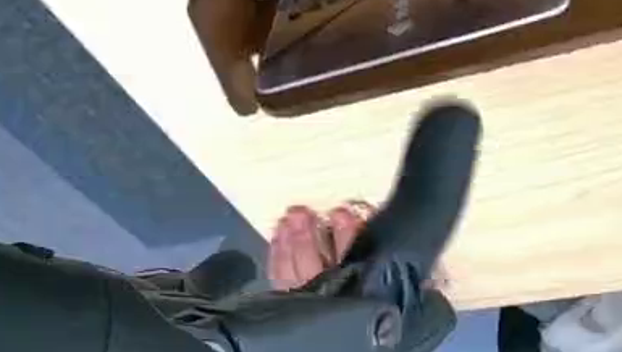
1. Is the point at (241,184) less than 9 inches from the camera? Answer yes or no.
No.
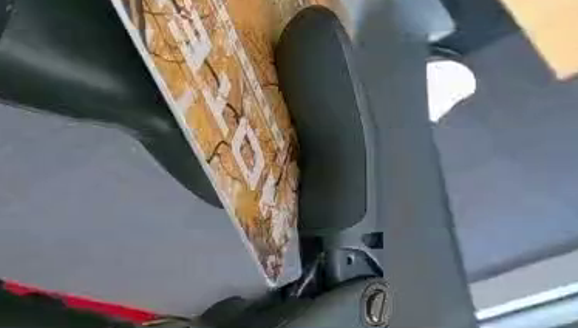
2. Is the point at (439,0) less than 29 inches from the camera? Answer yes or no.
No.
